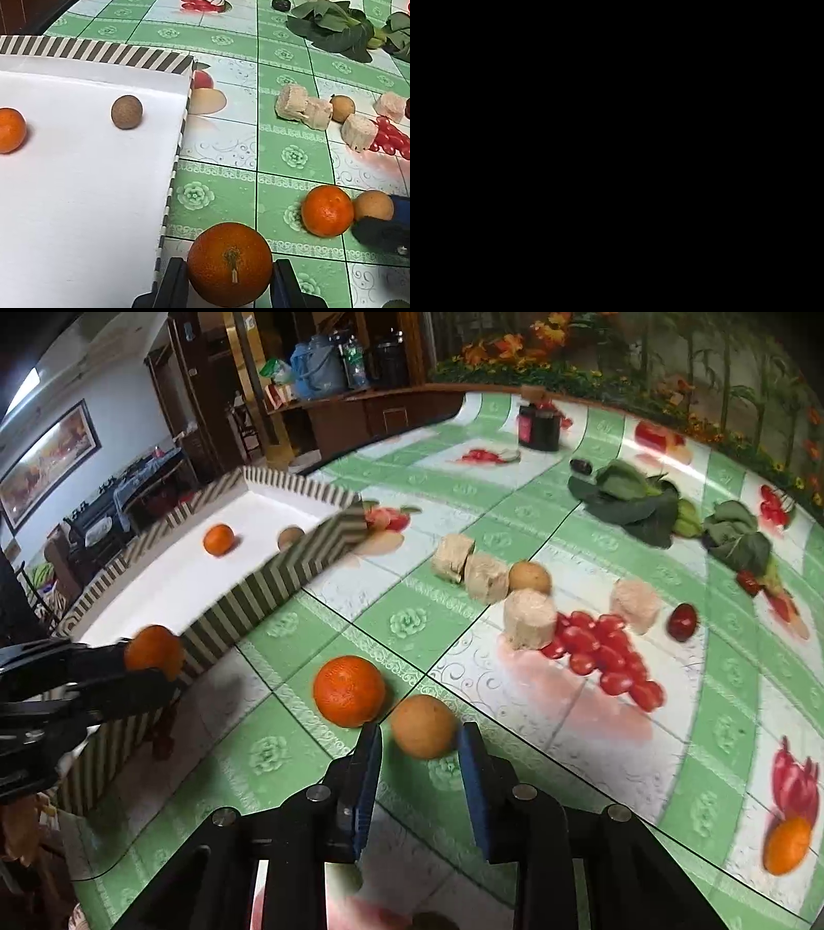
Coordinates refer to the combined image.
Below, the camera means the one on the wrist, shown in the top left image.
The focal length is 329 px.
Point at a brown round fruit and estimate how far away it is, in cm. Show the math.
Pixel: (126, 112)
Endpoints: (126, 95), (126, 130)
Apparent size = 130 - 95 = 35 px
Real size ≈ 2.4 cm
Distance = focal length · real size / apparent size = 329 · 2.4 / 35 = 22.6 cm
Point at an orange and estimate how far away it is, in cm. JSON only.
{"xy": [230, 265], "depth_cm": 10.7}
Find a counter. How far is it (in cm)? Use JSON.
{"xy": [216, 184], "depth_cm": 21.3}
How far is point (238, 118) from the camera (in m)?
0.255
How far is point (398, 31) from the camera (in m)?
0.395
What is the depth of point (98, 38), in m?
0.302
